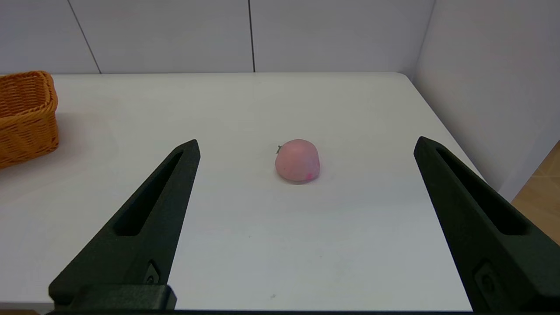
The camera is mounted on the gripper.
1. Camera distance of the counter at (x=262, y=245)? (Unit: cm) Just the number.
32.8
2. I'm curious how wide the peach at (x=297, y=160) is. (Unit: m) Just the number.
0.062
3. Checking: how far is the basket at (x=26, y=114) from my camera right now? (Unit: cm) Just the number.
42.0
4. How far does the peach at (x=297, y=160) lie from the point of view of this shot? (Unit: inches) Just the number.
15.0
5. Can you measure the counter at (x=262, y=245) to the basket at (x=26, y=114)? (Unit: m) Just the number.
0.407
